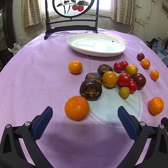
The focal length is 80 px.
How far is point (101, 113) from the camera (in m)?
0.146
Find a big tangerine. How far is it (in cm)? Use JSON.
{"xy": [77, 108], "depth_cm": 12.1}
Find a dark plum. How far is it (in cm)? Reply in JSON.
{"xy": [139, 80], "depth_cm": 16.8}
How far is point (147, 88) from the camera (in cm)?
18.9
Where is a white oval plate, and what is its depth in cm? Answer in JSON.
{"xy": [96, 44], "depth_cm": 33.1}
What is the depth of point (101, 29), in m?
0.522
